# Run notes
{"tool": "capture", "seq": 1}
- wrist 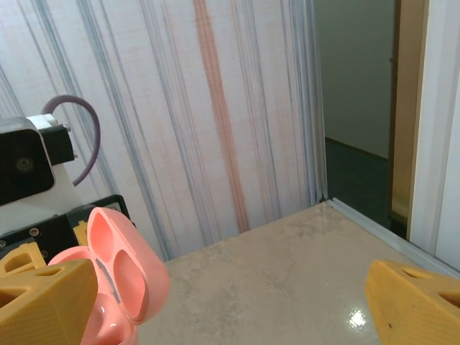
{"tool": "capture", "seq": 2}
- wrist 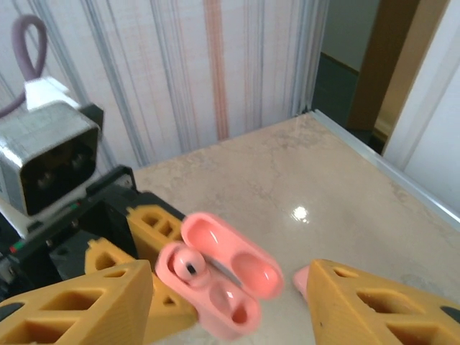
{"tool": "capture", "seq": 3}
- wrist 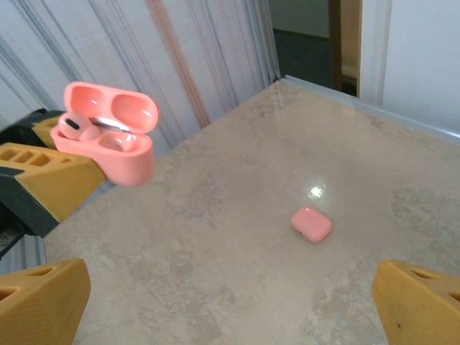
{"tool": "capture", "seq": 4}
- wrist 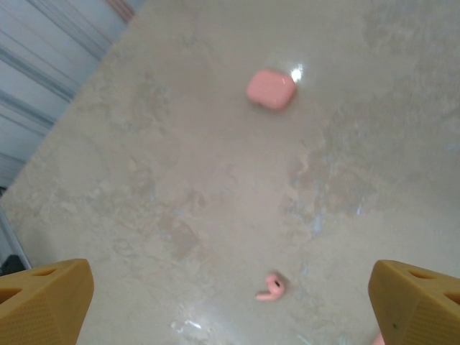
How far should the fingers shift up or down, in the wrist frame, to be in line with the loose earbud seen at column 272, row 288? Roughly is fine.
down: 15cm
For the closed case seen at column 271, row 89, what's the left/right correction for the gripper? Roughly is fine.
right: 5cm
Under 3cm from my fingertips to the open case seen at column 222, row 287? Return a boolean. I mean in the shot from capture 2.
false
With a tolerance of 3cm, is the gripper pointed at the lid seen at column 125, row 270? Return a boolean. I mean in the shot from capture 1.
false
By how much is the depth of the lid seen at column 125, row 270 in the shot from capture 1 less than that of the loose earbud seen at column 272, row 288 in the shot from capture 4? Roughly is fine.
17cm
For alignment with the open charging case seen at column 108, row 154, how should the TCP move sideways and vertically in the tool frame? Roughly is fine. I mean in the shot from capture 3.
left: 7cm, then up: 1cm
